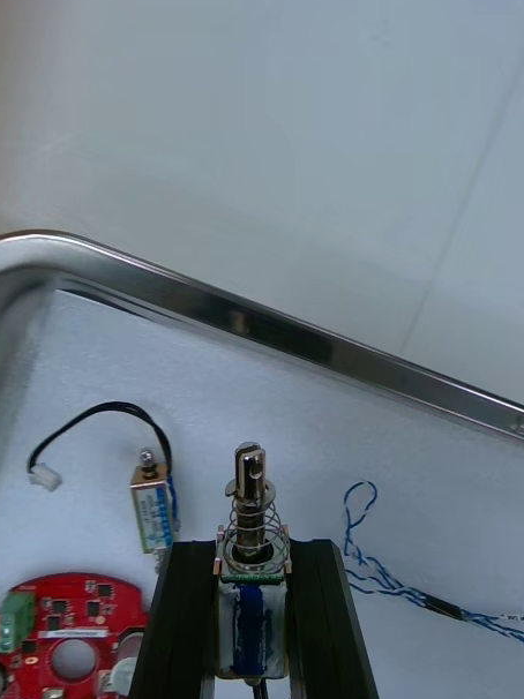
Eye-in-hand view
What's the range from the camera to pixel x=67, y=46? 5.9 in
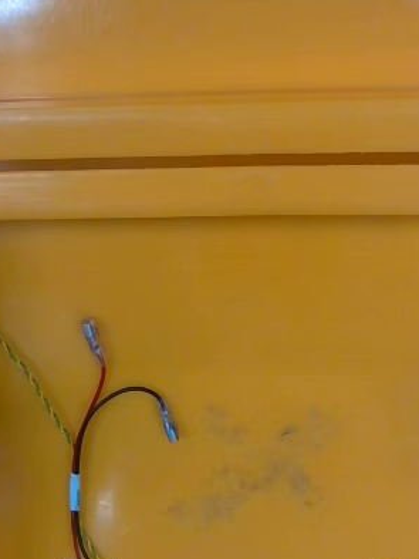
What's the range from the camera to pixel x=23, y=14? 8.8 in
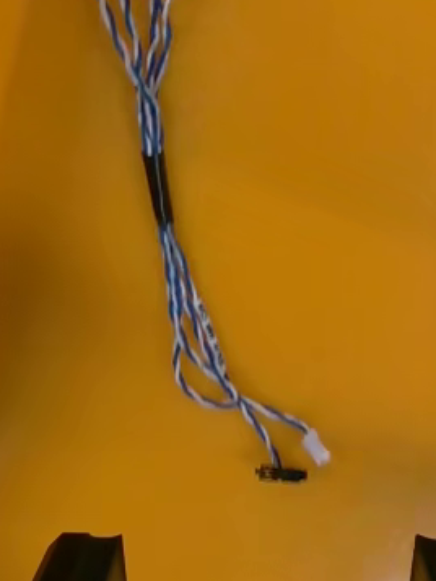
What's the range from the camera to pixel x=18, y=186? 7.1 in
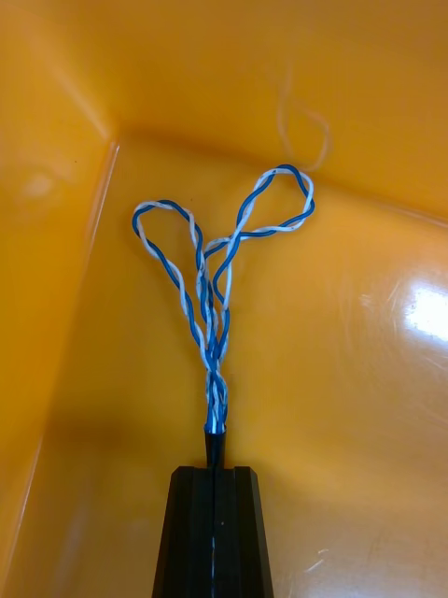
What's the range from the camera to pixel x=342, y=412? 4.1 in
